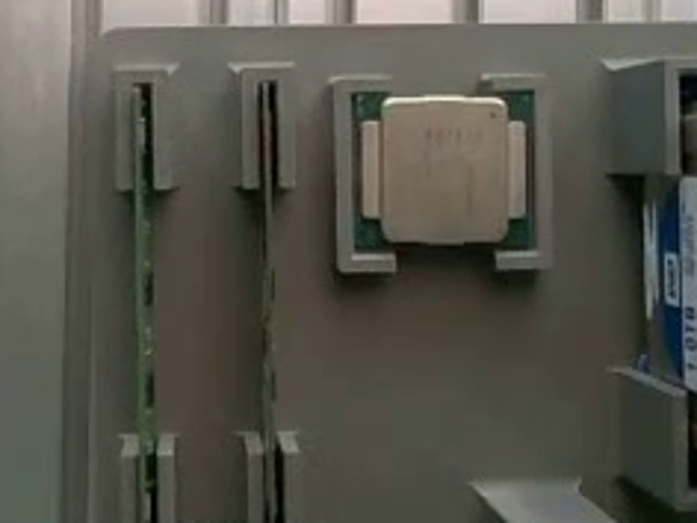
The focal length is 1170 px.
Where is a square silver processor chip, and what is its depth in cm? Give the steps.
Position in the image: (450, 155)
Endpoints: (450, 98), (450, 243)
Size in the image = 243 − 98 = 145 px
Actual size ≈ 4.3 cm
Depth = focal length × actual size / size in the image = 1170 × 4.3 / 145 = 34.7 cm
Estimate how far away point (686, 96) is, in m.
0.325
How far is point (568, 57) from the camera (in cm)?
36.2
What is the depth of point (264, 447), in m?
0.337
